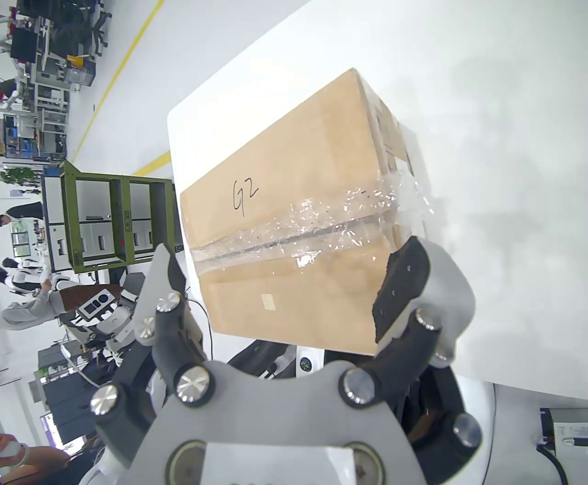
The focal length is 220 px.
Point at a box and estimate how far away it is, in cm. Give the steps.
Pixel: (296, 233)
Edge pixels: (276, 122), (340, 350)
Span in the image = √((340 - 276)² + (350 - 122)²) = 237 px
True span ≈ 23.0 cm
Depth = focal length · true span / span in the image = 220 · 23.0 / 237 = 21.4 cm
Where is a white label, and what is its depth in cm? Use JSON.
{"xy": [227, 464], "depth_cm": 4.2}
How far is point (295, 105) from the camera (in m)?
0.39
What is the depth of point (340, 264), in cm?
19.1
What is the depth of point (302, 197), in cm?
20.5
